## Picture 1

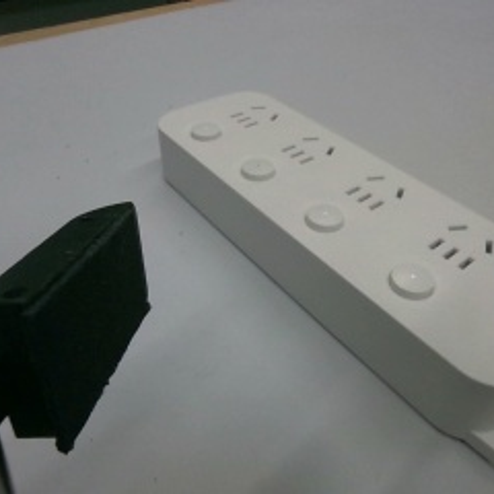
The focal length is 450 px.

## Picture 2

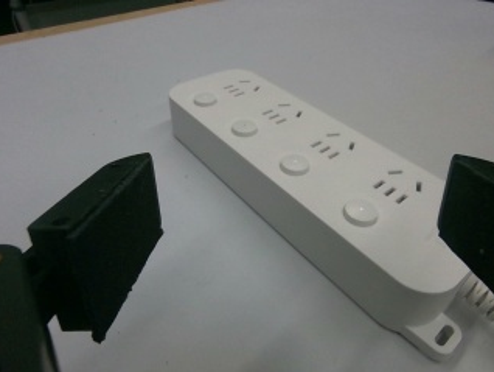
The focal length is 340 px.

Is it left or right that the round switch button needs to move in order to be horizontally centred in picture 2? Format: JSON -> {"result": "left"}
